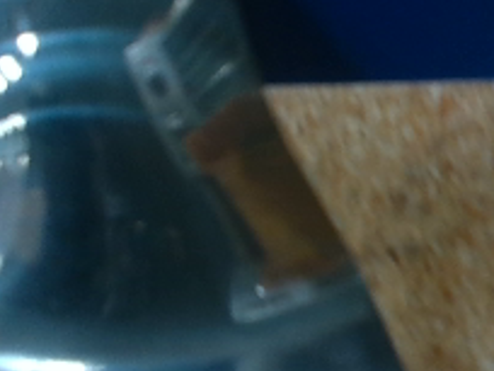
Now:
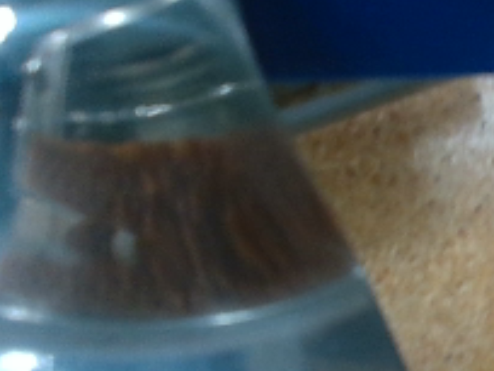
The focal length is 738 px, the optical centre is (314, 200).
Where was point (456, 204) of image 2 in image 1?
out of view
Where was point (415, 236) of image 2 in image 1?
out of view
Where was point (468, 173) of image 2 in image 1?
out of view
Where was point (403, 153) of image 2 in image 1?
out of view
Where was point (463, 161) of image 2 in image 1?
out of view
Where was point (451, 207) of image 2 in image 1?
out of view
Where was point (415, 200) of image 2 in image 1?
out of view
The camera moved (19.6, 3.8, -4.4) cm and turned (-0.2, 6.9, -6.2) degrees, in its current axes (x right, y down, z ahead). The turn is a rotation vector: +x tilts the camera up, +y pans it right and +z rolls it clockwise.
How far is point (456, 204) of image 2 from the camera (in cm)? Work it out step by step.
Same point in image 1: out of view, so can't triangulate
Estimated depth ≈ 13.1 cm
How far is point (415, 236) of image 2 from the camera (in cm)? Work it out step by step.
Same point in image 1: out of view, so can't triangulate
Estimated depth ≈ 13.1 cm
